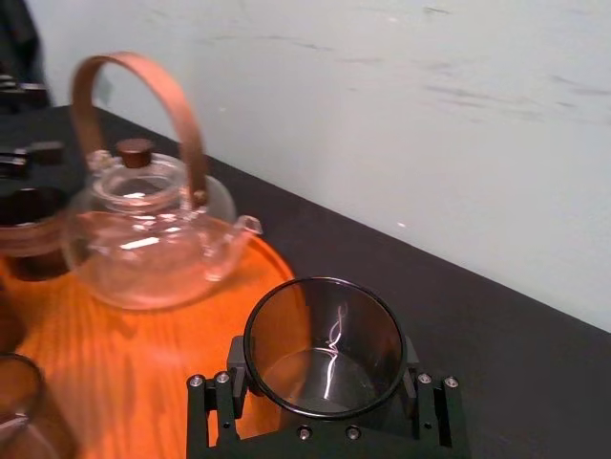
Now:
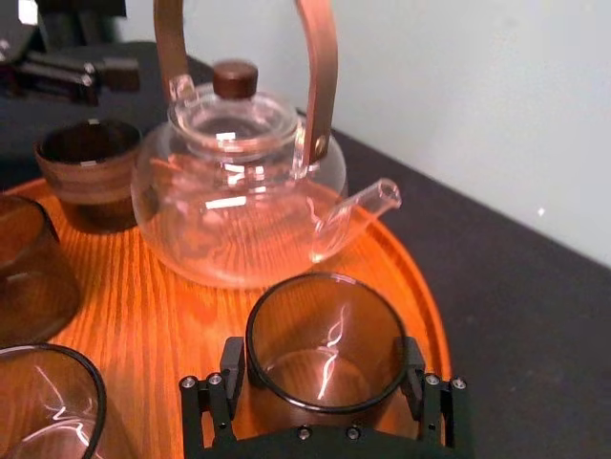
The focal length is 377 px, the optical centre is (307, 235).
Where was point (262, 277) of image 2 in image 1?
[175, 298]
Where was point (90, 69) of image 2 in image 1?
[21, 152]
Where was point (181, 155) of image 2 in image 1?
[102, 212]
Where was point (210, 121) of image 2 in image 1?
[122, 184]
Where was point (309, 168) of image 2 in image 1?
[199, 211]
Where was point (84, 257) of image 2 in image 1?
[26, 300]
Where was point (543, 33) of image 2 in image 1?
[373, 97]
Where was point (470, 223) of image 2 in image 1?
[347, 238]
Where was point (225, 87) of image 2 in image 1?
[130, 158]
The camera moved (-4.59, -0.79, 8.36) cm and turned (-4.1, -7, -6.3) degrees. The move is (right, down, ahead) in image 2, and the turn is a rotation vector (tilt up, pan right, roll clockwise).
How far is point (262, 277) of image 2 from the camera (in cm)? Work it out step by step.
Same point in image 1: (175, 298)
Lens distortion: small
Without the rotation = (175, 298) rotated by (4.1, 7, 6.3) degrees = (221, 257)
Parallax in x = 221 - 262 = -41 px
Pixels from centre = 221 - 307 = -86 px
Depth = (focal length * move right - pixels from centre * move ahead) / parallax = (377 * (-4.59) - (-86) * 8.36) / (-41) = (-1730.43 - (-718.96)) / (-41) = -1011.47 / (-41) = 24.7 cm
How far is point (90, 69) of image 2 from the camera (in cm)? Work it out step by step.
Same point in image 1: (21, 152)
Lens distortion: small
Without the rotation = (21, 152) rotated by (4.1, 7, 6.3) degrees = (94, 104)
Parallax in y = 104 - 69 = 35 px
Pixels from centre = 104 - 235 = -131 px
Depth = (focal length * move down - pixels from centre * move ahead) / parallax = (377 * (-0.79) - (-131) * 8.36) / 35 = (-297.83 - (-1095.16)) / 35 = 797.33 / 35 = 22.8 cm
